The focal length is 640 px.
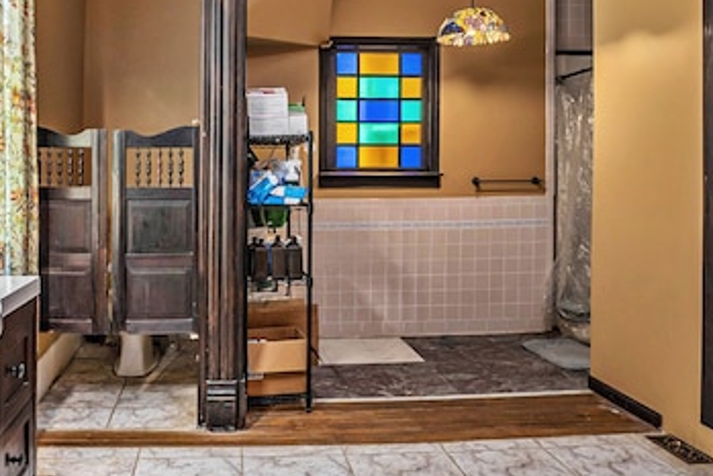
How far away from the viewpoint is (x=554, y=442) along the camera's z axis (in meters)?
3.12

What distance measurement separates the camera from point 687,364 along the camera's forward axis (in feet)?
10.2

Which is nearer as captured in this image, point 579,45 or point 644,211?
point 644,211

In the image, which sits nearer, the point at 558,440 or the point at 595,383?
the point at 558,440

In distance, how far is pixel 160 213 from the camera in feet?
9.92

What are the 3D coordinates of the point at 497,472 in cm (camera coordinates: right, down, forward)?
(54, 92, 280)

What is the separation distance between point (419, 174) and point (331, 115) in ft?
2.58

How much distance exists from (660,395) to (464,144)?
2243 mm

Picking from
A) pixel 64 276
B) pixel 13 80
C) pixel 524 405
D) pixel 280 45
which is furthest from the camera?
pixel 280 45

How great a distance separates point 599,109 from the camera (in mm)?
3620

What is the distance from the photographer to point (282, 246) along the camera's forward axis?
326 centimetres

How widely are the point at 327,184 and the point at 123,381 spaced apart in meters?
1.99

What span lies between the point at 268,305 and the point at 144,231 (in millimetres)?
843

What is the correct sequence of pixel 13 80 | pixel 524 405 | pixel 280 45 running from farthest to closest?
pixel 280 45 → pixel 524 405 → pixel 13 80

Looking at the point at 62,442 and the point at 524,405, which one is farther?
the point at 524,405

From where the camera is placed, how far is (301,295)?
432 centimetres

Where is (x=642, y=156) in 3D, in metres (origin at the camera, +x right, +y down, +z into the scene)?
(1.35, -0.41, 3.30)

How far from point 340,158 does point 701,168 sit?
95.2 inches

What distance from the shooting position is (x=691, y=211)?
118 inches

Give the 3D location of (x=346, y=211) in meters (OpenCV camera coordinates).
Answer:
(-0.09, -0.20, 4.67)

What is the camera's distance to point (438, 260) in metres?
4.85

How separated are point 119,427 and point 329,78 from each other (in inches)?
110

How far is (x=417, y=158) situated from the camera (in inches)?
193
